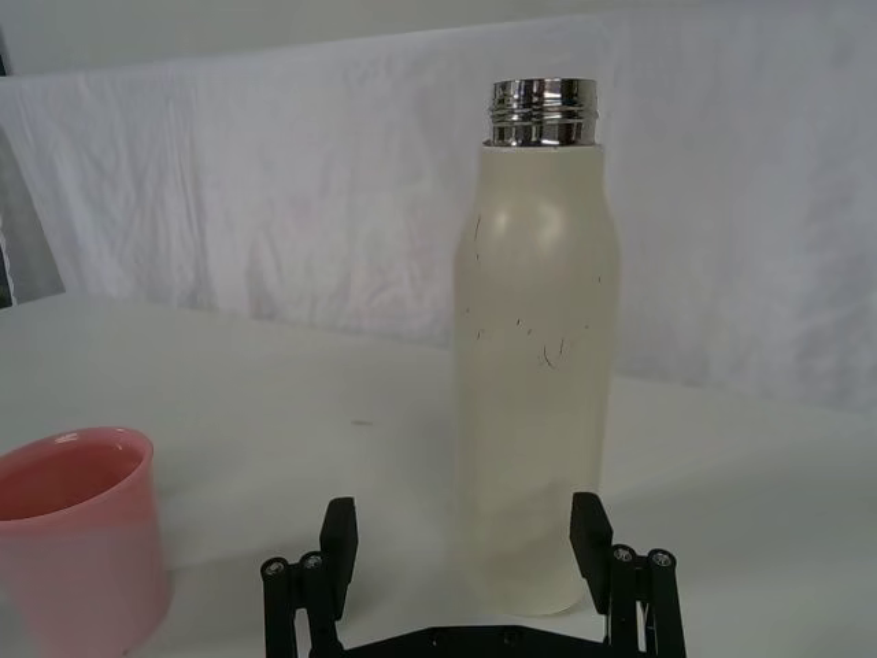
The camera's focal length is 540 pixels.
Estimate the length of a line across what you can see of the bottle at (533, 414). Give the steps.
Actual size ≈ 22.4 cm
Edges: (530, 614), (540, 80)
Size in the image = √((540 - 530)² + (614 - 80)²) = 534 px
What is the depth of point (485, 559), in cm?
24.4
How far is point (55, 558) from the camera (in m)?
0.199
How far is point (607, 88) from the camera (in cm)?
47.0
